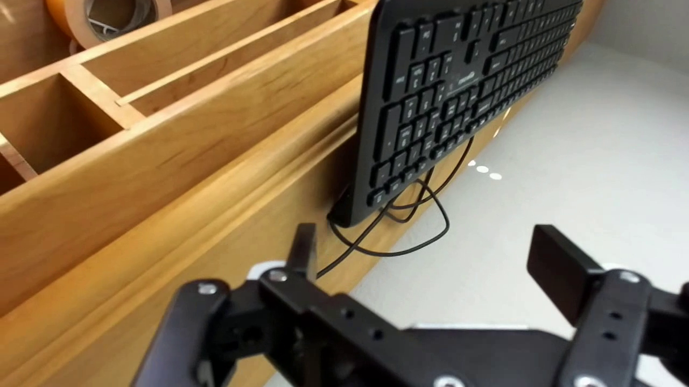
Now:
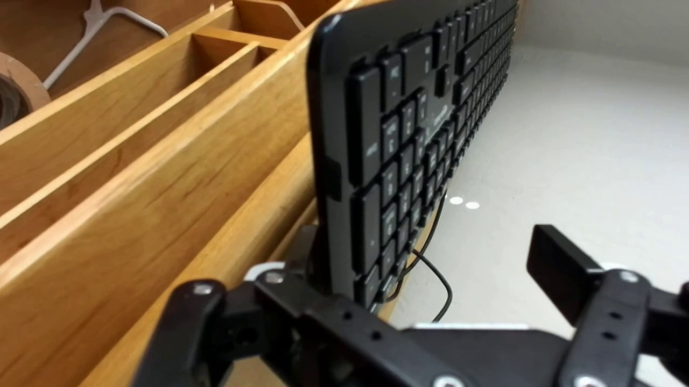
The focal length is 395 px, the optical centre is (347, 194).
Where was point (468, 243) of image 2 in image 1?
[480, 205]
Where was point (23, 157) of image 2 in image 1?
[155, 51]
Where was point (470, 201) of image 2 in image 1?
[495, 173]
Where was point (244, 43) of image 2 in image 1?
out of view
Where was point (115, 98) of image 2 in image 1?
[224, 19]
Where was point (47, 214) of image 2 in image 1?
[173, 92]
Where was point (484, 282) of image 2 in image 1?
[484, 239]
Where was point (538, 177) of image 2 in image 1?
[562, 165]
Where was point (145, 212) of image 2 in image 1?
[254, 93]
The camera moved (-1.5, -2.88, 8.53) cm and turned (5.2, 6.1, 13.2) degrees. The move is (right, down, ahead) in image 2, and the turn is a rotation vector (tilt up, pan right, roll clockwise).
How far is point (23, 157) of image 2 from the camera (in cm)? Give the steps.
Match in image 1: (155, 51)
Lens distortion: small
Without the rotation = (155, 51) rotated by (-5.2, -6.1, -13.2) degrees = (80, 136)
Parallax in x = 80 - 23 = 57 px
Pixels from centre = 80 - 347 = -267 px
Depth = (focal length × move right - pixels from centre × move ahead) / parallax = (395 × (-1.5) - (-267) × 8.53) / 57 = (-592.5 - (-2277.51)) / 57 = 1685.01 / 57 = 29.6 cm
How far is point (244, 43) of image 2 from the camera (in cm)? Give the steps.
Match in image 1: out of view, so can't triangulate
Estimated depth ≈ 37.4 cm
